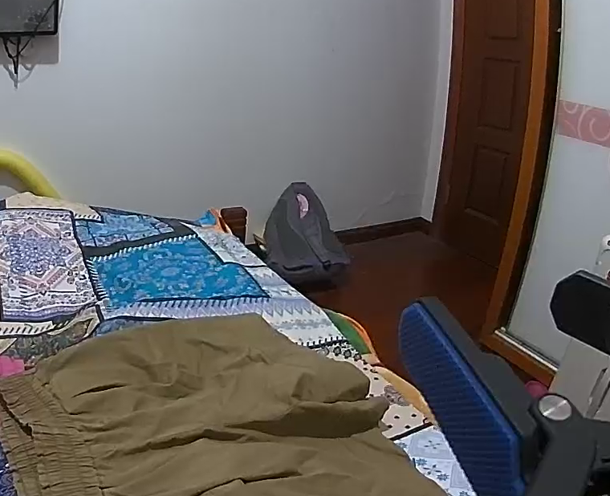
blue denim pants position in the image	No blue denim pants visible.
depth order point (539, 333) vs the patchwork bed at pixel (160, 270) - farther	point (539, 333)
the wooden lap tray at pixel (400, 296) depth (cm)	Can't see any wooden lap tray.
